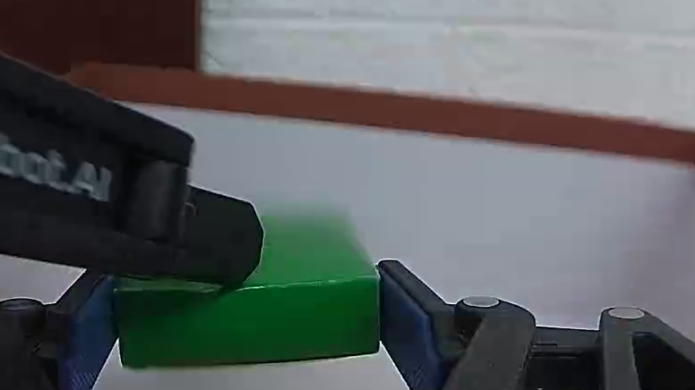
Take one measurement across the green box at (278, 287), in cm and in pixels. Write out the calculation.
True size ~ 4.8 cm
Edge pixels: (116, 299), (378, 281)
Apparent size = sqrt((378 - 116)**2 + (299 - 281)**2) = 263 px
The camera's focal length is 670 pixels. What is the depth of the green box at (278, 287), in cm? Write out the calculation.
Distance = focal length * true size / apparent size = 670 * 4.8 / 263 = 12.2 cm
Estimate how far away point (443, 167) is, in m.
0.291
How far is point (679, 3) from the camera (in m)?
0.472
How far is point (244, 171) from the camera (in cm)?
29.7
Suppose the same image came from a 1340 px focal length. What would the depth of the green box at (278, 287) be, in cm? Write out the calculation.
Distance = focal length * true size / apparent size = 1340 * 4.8 / 263 = 24.5 cm
